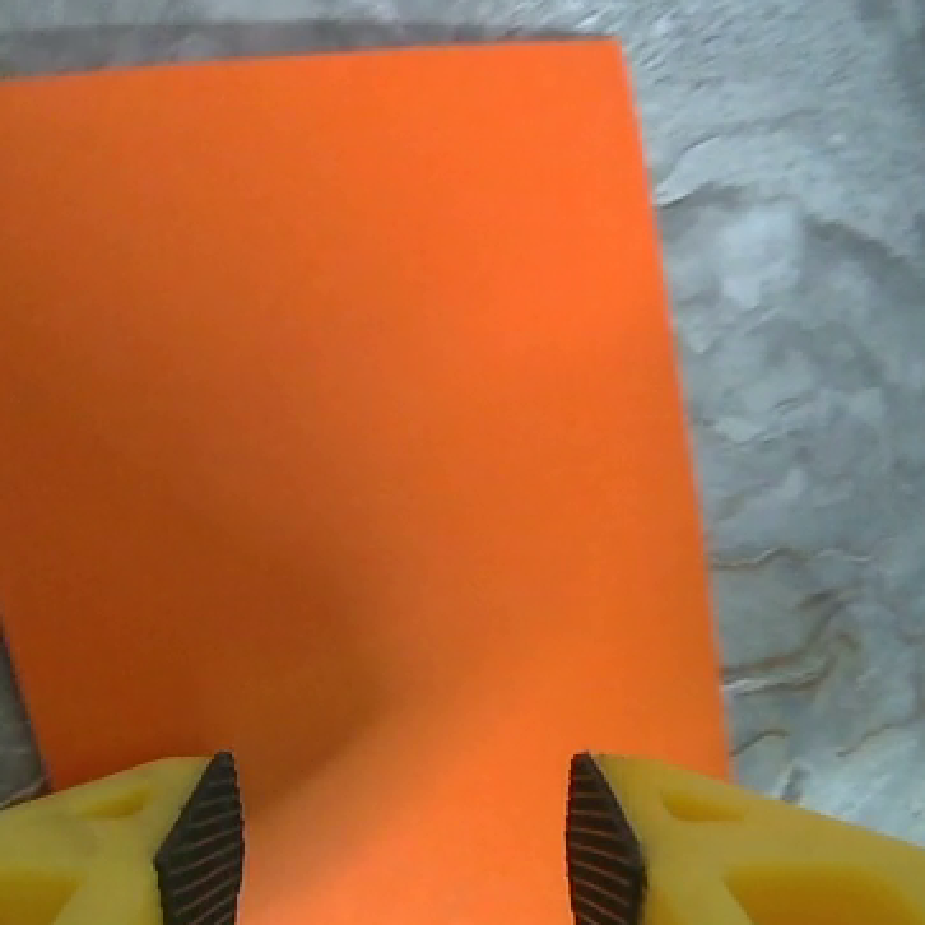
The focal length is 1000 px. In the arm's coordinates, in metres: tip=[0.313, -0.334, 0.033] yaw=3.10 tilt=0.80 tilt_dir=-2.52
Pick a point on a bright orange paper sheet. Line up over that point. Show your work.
Bright orange paper sheet: at (294, 342)
Spot straight below the gripper: (316, 771)
Gap right in the picture ~ -0.004 m
Gap up in the picture ~ 0.044 m
Picture right, in the arm's axes = (cos(yaw), sin(yaw)) = (cos(3.10), sin(3.10)) = (-0.999, 0.042)
Picture up, in the arm's axes = (-sin(yaw), cos(yaw)) = (-0.042, -0.999)
Move = gap right * picture right + gap up * picture up = -0.004 * (-0.999, 0.042) + 0.044 * (-0.042, -0.999) = (0.002, -0.044) m
Target = tip + move = (0.313, -0.334) + (0.002, -0.044) = (0.315, -0.378) m
Length of the move = sqrt(0.002**2 + (-0.044)**2) = 0.044 m
Lined up before moving (within 0.02 m)? 0.044 >= 0.02, so no
